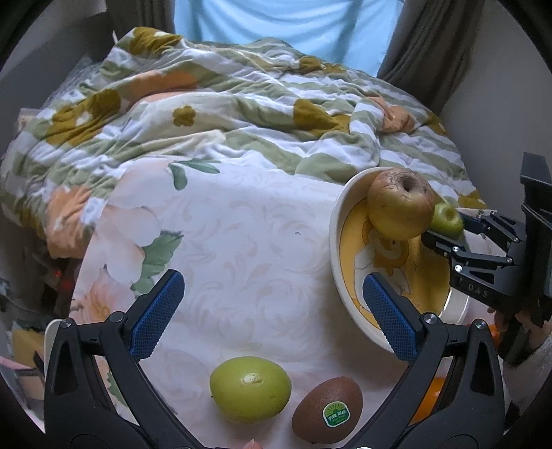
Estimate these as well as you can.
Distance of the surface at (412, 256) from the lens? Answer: In this image, the depth of the surface at (412, 256) is roughly 19.5 cm.
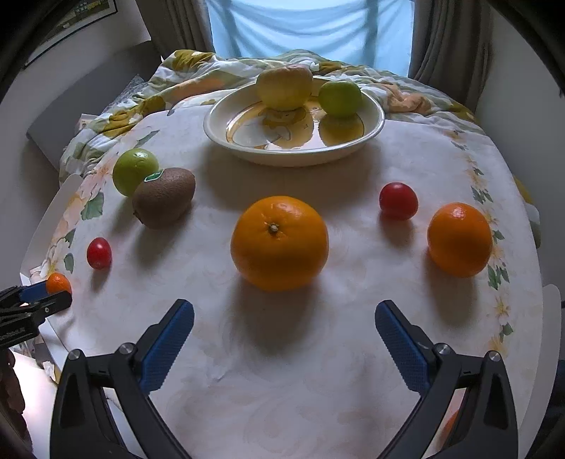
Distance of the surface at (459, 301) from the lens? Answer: In this image, the depth of the surface at (459, 301) is roughly 12.1 cm.
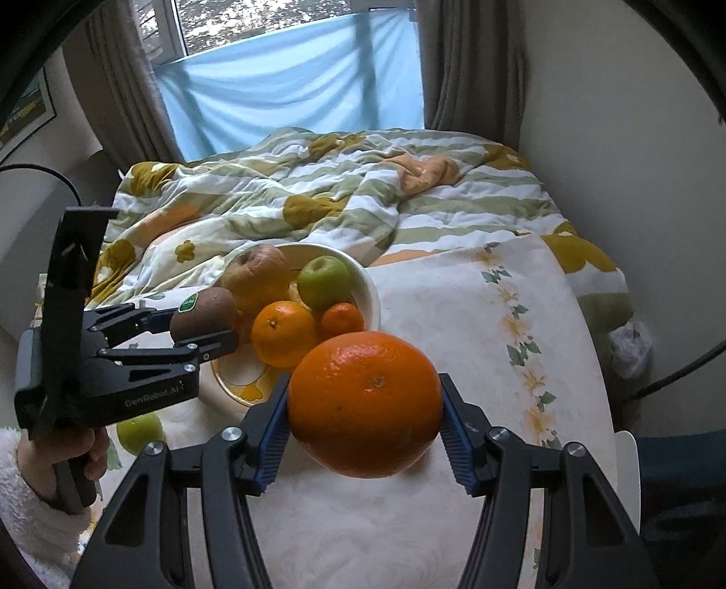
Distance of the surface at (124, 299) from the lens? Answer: In this image, the depth of the surface at (124, 299) is roughly 61.7 cm.
